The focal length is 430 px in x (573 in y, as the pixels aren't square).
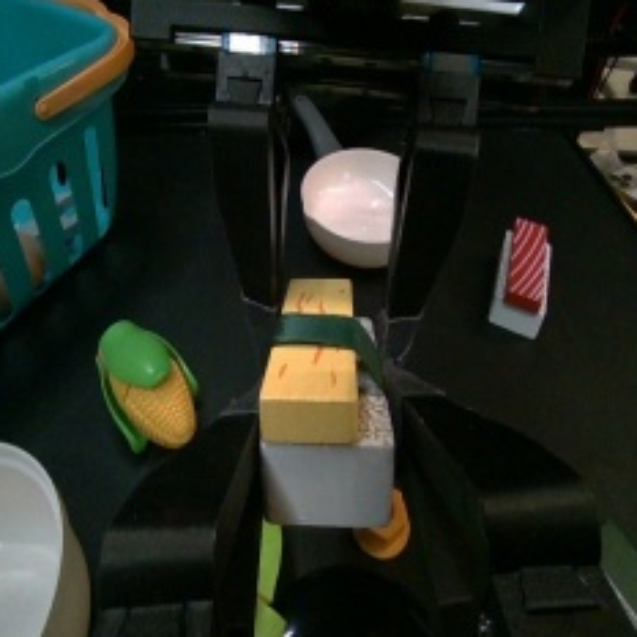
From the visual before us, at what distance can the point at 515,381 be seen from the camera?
0.997 feet

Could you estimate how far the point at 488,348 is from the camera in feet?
1.054

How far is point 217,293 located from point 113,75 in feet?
0.441

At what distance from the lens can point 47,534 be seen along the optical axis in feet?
0.714

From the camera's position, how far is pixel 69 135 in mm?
287

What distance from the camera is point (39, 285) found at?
1.039ft

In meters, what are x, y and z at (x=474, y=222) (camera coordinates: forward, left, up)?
(0.411, -0.149, 0.069)

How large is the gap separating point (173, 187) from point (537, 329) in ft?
1.121

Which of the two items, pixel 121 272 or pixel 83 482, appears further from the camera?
pixel 121 272

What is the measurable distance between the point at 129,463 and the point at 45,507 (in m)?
0.055

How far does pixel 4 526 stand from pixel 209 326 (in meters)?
0.153

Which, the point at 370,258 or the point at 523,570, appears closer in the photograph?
the point at 523,570

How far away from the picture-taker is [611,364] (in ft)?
1.029

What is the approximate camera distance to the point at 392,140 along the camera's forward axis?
1.625 feet

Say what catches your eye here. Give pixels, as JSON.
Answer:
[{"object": "sushi", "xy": [318, 389]}]

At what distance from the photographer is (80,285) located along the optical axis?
342mm

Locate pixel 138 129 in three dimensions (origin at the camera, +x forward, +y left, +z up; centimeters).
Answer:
(48.7, 20.6, 16.2)

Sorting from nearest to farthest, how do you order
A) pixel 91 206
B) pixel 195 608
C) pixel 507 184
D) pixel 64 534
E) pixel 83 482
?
pixel 195 608, pixel 64 534, pixel 83 482, pixel 91 206, pixel 507 184
